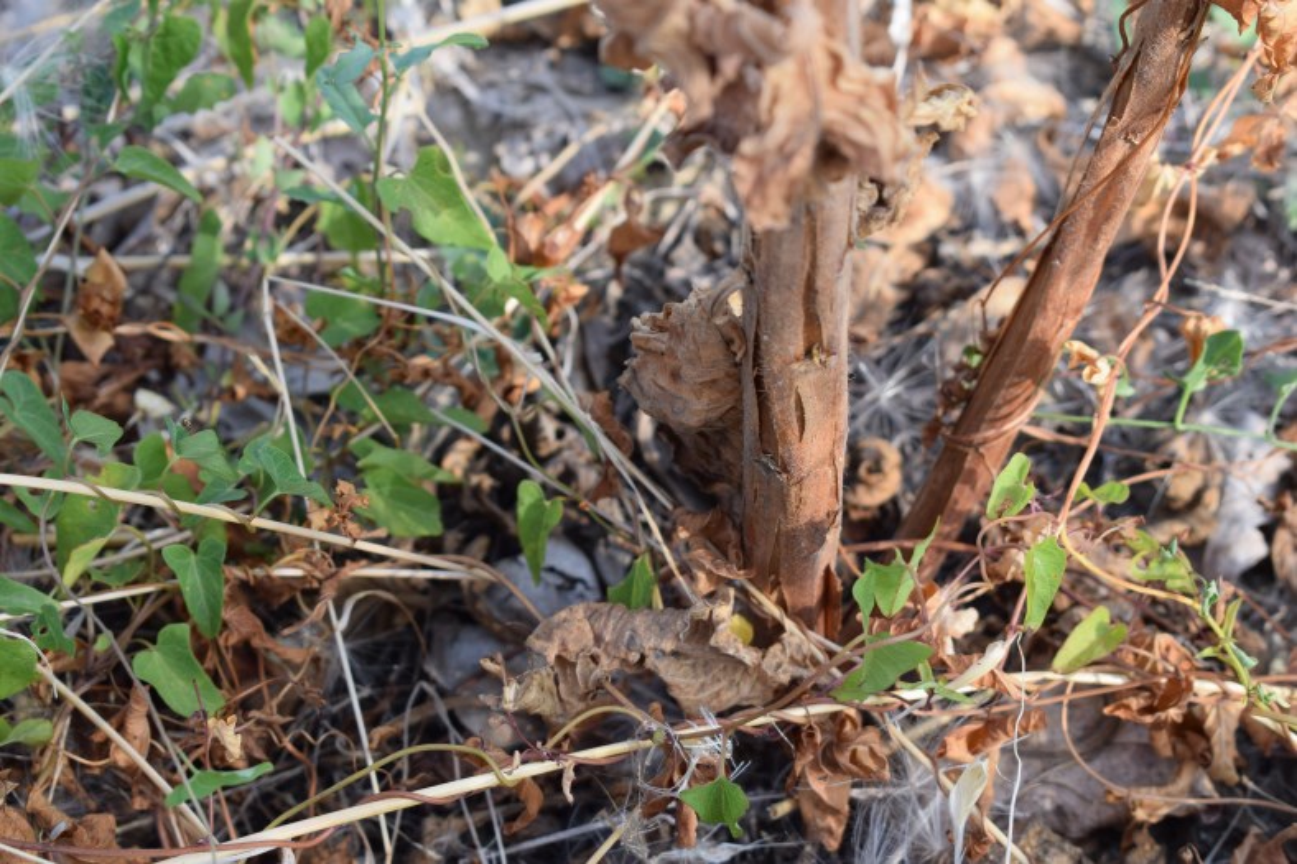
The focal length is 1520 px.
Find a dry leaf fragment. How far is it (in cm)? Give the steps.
Location: (655, 652)
Endpoints: (507, 682), (804, 652)
Size in pixels = √((804 - 507)² + (682 - 652)²) = 299 px
True size ≈ 9.3 cm
Depth = focal length · true size / size in pixels = 1520 · 9.3 / 299 = 47.3 cm
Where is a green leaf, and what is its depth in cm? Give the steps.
Location: (198, 274)
Endpoints: (185, 329), (214, 211)
Size in pixels = √((214 - 185)² + (329 - 211)²) = 122 px
True size ≈ 4.8 cm
Depth = focal length · true size / size in pixels = 1520 · 4.8 / 122 = 59.8 cm
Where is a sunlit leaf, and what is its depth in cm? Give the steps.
Location: (436, 203)
Endpoints: (407, 175), (488, 249)
Size in pixels = √((488 - 407)² + (249 - 175)²) = 110 px
True size ≈ 3.5 cm
Depth = focal length · true size / size in pixels = 1520 · 3.5 / 110 = 48.4 cm
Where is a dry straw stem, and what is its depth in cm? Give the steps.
Location: (120, 744)
Endpoints: (40, 664), (208, 833)
Size in pixels = √((208 - 40)² + (833 - 664)²) = 238 px
True size ≈ 7.4 cm
Depth = focal length · true size / size in pixels = 1520 · 7.4 / 238 = 47.3 cm
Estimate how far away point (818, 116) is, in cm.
34.2
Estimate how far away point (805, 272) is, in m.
0.391
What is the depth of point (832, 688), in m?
0.467
